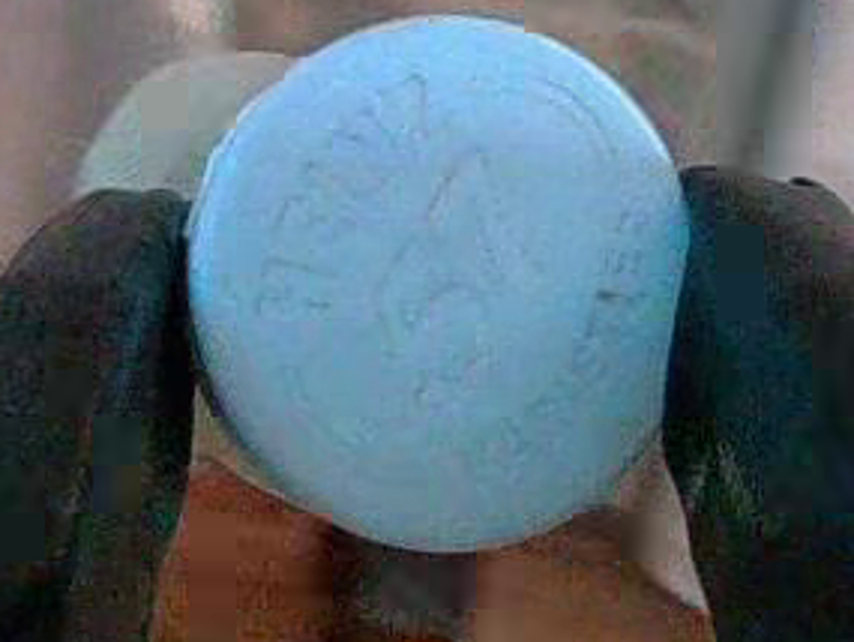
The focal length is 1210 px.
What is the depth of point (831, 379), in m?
0.07
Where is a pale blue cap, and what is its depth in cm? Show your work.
Position in the image: (438, 277)
Edges: (390, 545), (471, 20)
Span in pixels = sqrt((471 - 390)^2 + (545 - 20)^2) = 531 px
Real span: about 4.0 cm
Depth = focal length * real span / span in pixels = 1210 * 4.0 / 531 = 9.1 cm
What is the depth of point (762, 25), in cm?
74.9
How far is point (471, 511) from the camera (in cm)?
8.9
